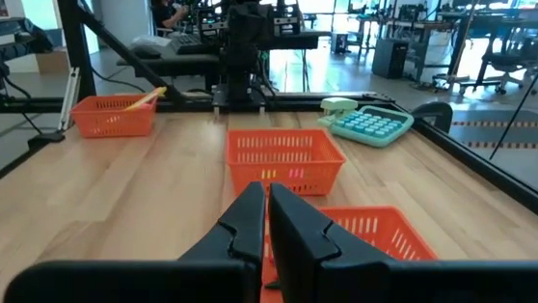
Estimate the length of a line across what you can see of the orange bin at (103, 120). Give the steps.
True size ≈ 15.0 cm
Edge pixels: (73, 118), (154, 114)
Apparent size = √((154 - 73)² + (118 - 114)²) = 81 px
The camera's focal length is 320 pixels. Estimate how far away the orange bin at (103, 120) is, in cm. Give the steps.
Depth = focal length × true size / apparent size = 320 × 15.0 / 81 = 59.3 cm
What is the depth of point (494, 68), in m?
3.820
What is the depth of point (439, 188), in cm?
43.7
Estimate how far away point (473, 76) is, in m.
3.948
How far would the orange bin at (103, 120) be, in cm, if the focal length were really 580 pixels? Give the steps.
Depth = focal length × true size / apparent size = 580 × 15.0 / 81 = 107.4 cm
